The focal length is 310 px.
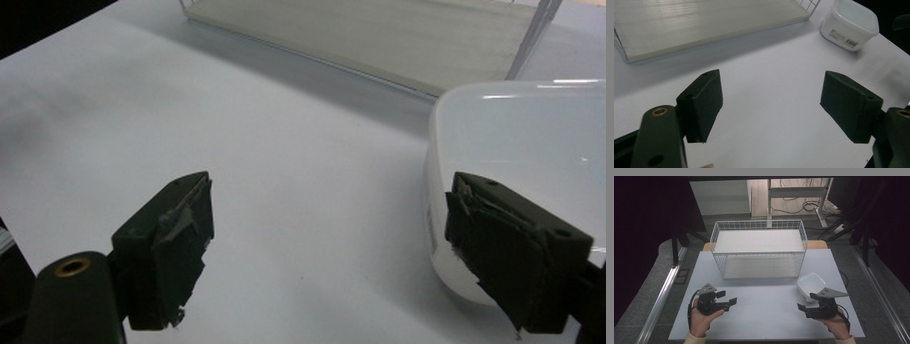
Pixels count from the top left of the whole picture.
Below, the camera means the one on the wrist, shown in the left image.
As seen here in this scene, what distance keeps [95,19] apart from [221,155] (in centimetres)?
38.0

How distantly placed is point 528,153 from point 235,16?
343mm

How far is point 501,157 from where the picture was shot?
221 mm

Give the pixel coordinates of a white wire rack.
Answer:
(528, 39)

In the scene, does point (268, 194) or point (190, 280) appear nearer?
point (190, 280)

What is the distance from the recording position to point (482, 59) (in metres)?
0.266

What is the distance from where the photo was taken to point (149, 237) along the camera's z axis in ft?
0.208

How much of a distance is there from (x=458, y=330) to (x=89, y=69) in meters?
0.460

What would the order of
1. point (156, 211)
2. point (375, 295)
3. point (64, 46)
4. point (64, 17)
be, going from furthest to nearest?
point (64, 17), point (64, 46), point (375, 295), point (156, 211)

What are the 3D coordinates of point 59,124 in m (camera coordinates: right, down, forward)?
(-0.256, -0.050, 0.324)

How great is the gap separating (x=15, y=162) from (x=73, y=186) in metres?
0.085

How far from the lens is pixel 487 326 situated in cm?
16.5

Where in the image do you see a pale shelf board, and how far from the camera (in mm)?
(384, 35), 309 mm

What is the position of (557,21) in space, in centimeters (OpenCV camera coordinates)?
(25.2, -14.7, 30.4)

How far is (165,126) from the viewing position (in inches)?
11.75

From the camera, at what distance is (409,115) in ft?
0.855

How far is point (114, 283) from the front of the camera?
0.060 meters

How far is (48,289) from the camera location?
0.056 m

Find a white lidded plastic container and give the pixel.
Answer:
(522, 149)

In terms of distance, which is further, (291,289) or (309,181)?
(309,181)
